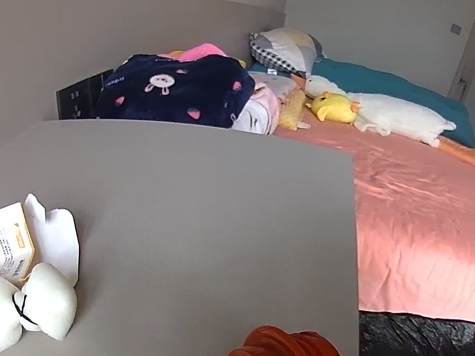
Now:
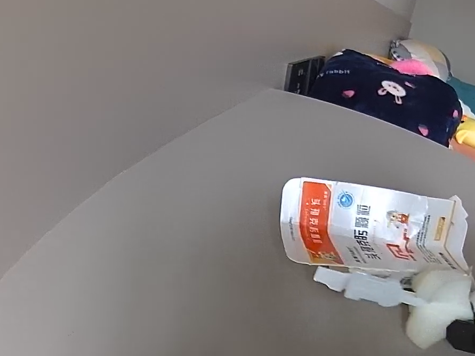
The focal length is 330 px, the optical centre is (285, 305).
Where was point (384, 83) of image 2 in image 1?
[152, 79]
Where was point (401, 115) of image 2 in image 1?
[168, 106]
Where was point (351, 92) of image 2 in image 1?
[122, 99]
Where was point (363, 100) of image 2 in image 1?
[132, 103]
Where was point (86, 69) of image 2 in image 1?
out of view
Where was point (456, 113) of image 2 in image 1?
[238, 84]
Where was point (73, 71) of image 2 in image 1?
out of view
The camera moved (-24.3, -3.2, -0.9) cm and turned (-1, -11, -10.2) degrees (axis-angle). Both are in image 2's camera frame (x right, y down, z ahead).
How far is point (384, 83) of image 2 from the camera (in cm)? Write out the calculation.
Same point in image 1: (152, 79)
Lens distortion: too large to triangulate
Depth ≈ 46.2 cm
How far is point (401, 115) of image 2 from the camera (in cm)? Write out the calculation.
Same point in image 1: (168, 106)
Lens distortion: too large to triangulate
Depth ≈ 47.2 cm
